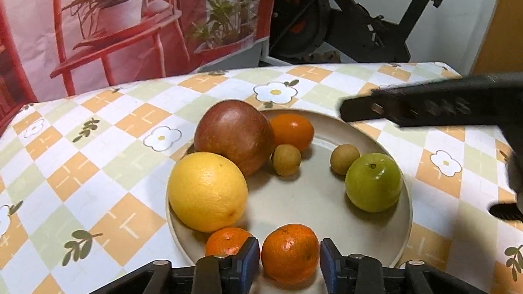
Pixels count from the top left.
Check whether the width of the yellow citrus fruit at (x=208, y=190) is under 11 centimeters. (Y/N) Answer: Y
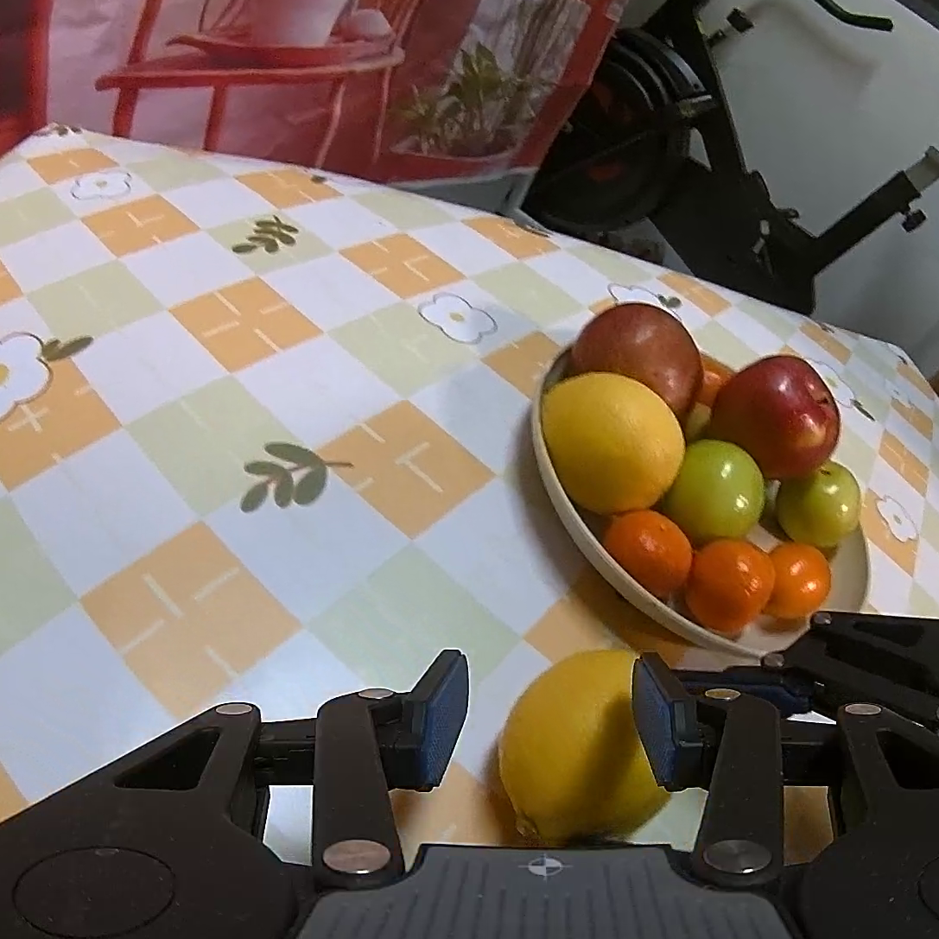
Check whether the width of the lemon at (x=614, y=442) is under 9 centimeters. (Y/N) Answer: Y
